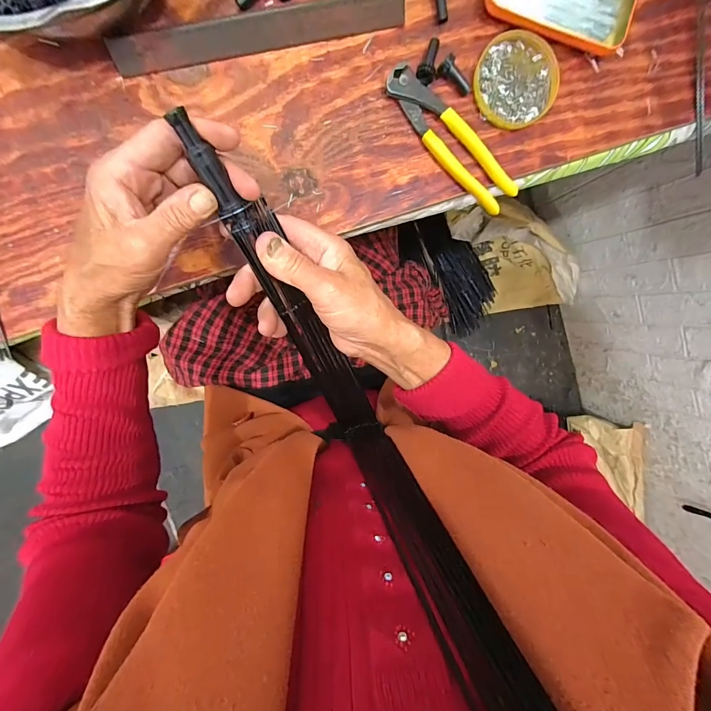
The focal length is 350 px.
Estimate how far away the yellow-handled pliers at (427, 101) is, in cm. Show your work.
Edge pixels: (395, 67), (514, 197)
True size parallel to the image plane ≈ 17.2 cm
Apparent size = √((514 − 395)² + (197 − 67)²) = 176 px
Depth = focal length × true size ÷ apparent size = 350 × 17.2 ÷ 176 = 34.2 cm
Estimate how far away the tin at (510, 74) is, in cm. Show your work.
Edge pixels: (515, 29), (515, 130)
True size parallel to the image plane ≈ 10.0 cm
Apparent size = 130 − 29 = 101 px
Depth = focal length × true size ÷ apparent size = 350 × 10.0 ÷ 101 = 34.7 cm
